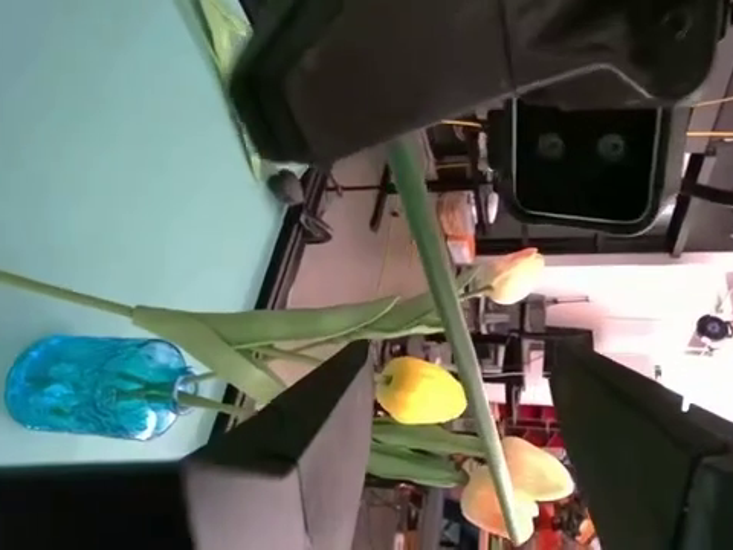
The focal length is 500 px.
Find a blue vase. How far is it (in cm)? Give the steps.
Position in the image: (92, 387)
Opposite edges: (7, 383), (194, 391)
Size in the image = sqrt((194 - 7)^2 + (391 - 383)^2) = 187 px
Real size: about 11.3 cm
Distance = focal length * real size / size in the image = 500 * 11.3 / 187 = 30.2 cm
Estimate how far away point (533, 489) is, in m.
0.271
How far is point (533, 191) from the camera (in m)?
0.147
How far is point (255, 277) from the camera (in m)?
0.562
